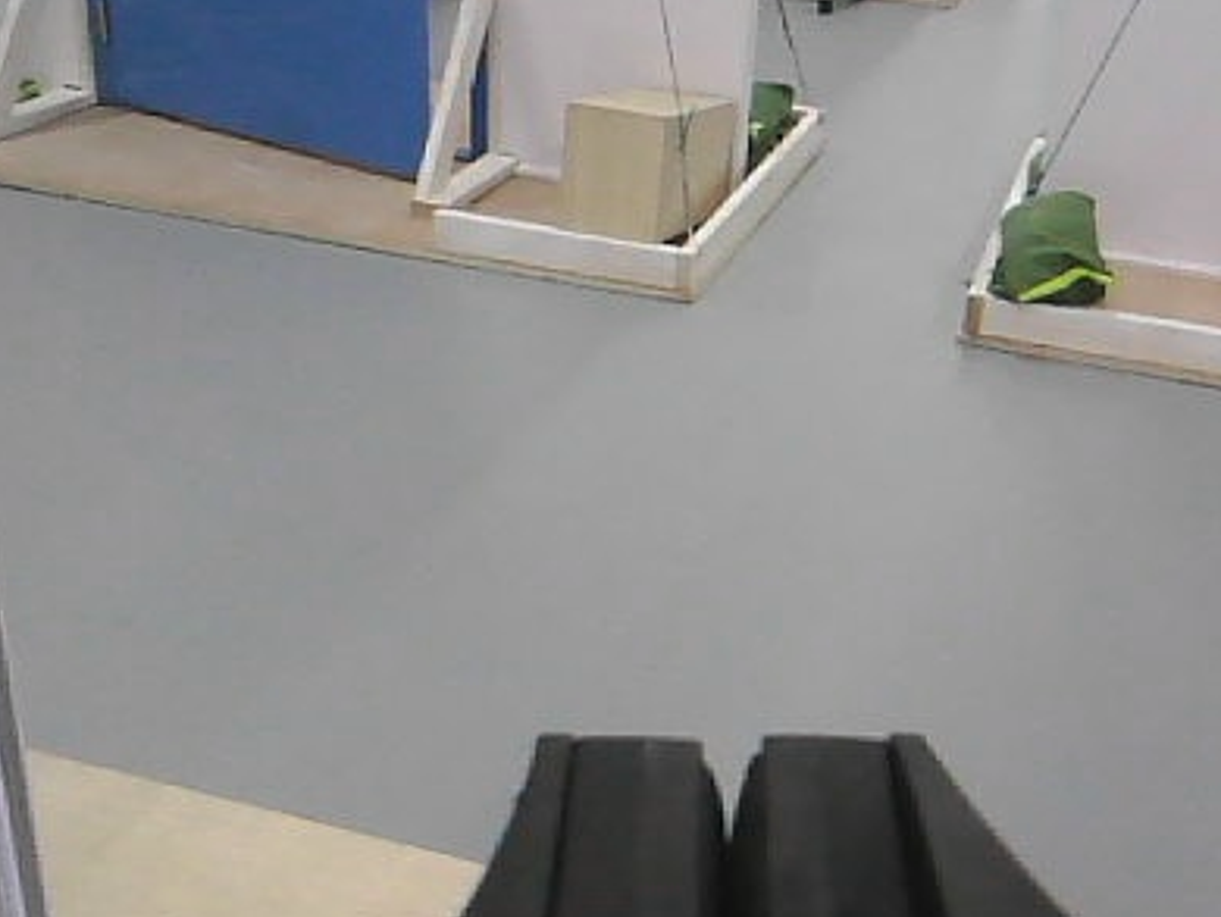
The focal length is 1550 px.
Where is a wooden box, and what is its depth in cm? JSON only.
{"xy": [624, 170], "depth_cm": 294.6}
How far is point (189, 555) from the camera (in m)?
2.010
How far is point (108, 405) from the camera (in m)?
2.381
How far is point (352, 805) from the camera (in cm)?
159.8
